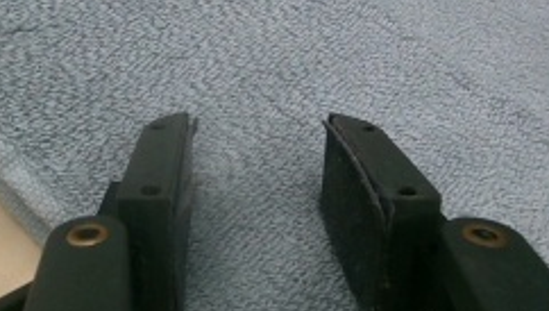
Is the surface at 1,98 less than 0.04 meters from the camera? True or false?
False.
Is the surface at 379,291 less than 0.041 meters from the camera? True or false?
False.
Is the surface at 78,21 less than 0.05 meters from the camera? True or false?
False.
